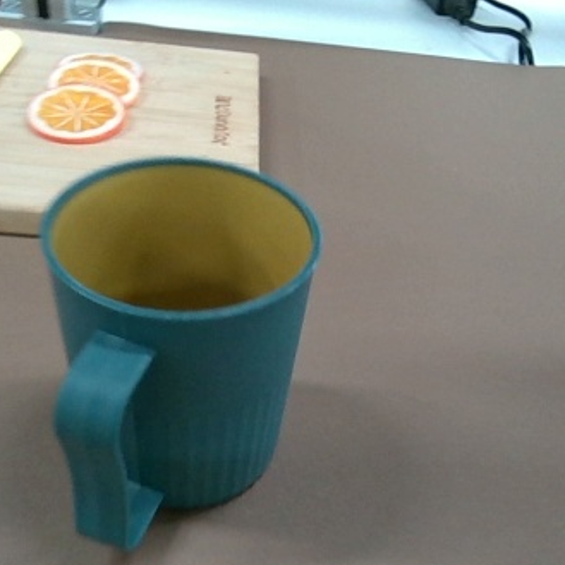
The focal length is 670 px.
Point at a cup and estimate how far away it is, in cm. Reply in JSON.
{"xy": [181, 260], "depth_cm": 23.8}
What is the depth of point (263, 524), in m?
0.236
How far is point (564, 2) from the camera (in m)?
0.800
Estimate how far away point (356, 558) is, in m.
0.231
